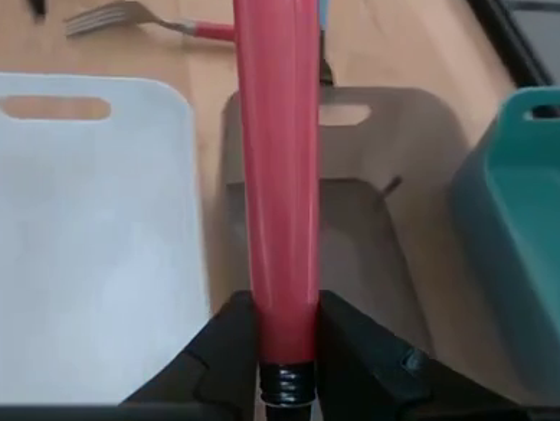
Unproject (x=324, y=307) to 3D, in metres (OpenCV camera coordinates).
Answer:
(0.009, 0.019, 0.094)

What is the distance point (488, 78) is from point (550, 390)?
286mm

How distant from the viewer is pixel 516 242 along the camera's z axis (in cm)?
28.9

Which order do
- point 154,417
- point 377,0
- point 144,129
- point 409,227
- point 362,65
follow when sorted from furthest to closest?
point 377,0 > point 362,65 > point 409,227 > point 144,129 > point 154,417

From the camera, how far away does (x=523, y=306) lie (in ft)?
0.948

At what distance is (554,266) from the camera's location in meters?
0.354

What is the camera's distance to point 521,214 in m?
0.371

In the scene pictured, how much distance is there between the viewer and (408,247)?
1.070 feet

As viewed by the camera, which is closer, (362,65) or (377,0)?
(362,65)

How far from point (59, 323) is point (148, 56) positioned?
21.4 cm

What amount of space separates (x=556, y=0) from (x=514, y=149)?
238.9 centimetres

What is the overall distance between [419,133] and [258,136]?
0.239 metres

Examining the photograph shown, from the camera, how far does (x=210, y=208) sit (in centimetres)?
30.4

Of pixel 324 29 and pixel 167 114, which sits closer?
pixel 167 114

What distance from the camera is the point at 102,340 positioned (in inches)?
9.48

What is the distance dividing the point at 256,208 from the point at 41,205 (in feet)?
0.719

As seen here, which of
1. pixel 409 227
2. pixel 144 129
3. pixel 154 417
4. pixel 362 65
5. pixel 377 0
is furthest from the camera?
pixel 377 0

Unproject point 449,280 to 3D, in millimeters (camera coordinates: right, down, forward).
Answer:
(112, 47, 321)

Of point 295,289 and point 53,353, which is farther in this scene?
point 53,353

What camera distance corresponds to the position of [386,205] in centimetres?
34.1

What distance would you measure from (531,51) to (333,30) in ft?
0.603

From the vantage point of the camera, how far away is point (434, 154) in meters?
0.325

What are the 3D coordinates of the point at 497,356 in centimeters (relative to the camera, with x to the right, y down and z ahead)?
(13.5, 9.2, 30.1)
